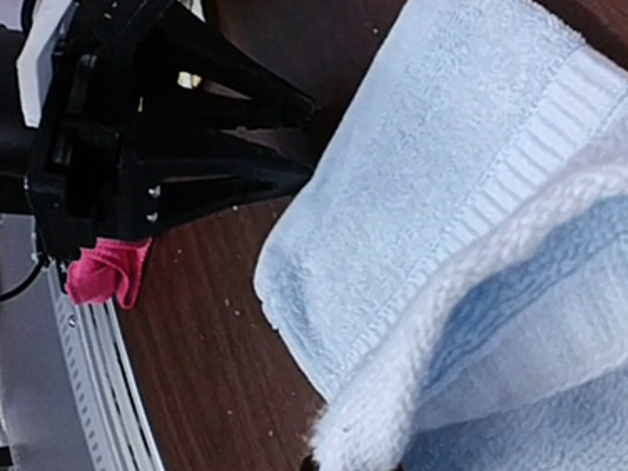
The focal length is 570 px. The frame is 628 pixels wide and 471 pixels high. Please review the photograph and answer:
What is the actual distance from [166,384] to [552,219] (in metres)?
0.279

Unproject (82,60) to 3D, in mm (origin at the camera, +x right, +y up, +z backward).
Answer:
(-80, 58, -177)

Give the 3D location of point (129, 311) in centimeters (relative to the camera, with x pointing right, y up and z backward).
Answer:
(-12.7, -5.4, -37.8)

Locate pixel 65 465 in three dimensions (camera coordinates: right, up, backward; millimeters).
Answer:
(-247, -233, -500)

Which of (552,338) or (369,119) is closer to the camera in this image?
(552,338)

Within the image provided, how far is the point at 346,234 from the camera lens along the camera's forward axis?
21.3 centimetres

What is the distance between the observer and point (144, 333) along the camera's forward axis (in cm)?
35.9

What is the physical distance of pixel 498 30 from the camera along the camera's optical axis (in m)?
0.160

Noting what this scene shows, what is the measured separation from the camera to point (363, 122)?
0.202 meters

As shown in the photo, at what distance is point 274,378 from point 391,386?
0.581 ft

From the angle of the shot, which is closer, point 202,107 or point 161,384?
point 202,107

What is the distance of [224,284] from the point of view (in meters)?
0.288

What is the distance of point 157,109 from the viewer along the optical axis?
22.6 cm

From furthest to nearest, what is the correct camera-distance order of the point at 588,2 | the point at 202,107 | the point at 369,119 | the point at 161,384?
the point at 161,384 → the point at 202,107 → the point at 369,119 → the point at 588,2

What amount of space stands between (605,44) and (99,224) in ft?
0.601

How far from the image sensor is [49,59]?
154 mm

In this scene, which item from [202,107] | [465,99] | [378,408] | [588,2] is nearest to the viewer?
[378,408]

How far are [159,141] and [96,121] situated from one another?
0.073 ft

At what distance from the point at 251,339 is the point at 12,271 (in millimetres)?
513

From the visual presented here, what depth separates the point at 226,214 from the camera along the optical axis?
0.288 m

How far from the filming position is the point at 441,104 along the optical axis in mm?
181

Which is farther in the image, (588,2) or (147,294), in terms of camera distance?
(147,294)

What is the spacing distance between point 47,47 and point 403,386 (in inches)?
5.17
